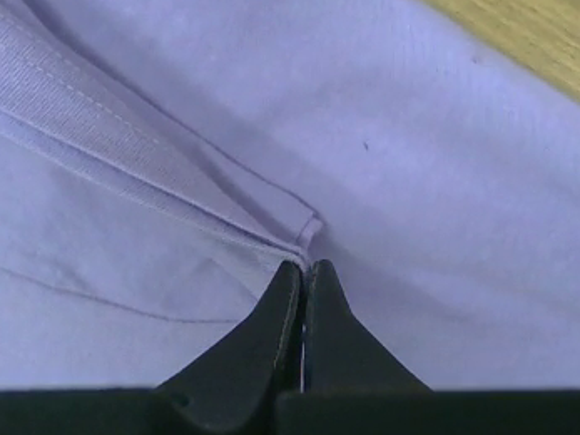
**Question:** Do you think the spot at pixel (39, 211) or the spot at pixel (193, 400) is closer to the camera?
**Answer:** the spot at pixel (193, 400)

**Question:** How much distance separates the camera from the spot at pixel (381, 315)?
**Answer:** about 0.179 meters

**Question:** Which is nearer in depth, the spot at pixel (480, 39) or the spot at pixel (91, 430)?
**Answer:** the spot at pixel (91, 430)

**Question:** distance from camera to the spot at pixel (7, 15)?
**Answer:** about 0.172 meters

